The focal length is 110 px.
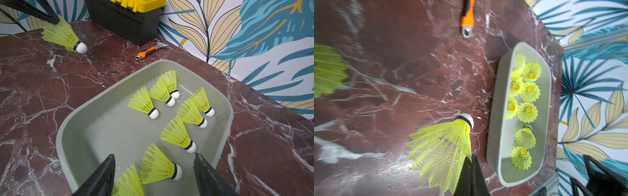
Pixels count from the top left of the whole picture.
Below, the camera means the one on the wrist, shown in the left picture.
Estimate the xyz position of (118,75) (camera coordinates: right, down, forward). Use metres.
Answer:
(-0.123, -0.068, 0.375)

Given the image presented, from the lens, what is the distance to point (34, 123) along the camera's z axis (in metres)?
0.251

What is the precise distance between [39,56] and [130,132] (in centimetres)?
40.2

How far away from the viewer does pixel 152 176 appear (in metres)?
0.187

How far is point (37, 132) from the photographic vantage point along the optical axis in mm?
241

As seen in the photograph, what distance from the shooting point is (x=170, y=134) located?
0.234 m

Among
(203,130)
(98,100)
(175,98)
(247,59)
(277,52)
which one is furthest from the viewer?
(247,59)

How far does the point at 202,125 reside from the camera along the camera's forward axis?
0.288m

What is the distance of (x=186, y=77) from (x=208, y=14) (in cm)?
28.7

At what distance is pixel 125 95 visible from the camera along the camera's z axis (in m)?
0.301

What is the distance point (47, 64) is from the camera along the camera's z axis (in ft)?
1.161

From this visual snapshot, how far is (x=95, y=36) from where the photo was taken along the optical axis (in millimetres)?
490

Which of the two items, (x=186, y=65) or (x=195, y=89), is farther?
(x=186, y=65)

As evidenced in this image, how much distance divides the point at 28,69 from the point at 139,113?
36.1 centimetres

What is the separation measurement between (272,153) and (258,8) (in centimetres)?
41.7

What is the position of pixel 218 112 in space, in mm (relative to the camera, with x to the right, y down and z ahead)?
(185, 41, 317)

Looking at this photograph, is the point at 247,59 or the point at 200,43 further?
the point at 200,43

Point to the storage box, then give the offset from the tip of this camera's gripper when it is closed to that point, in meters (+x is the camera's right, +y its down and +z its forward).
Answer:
(110, 132), offset (-0.105, 0.027, 0.165)
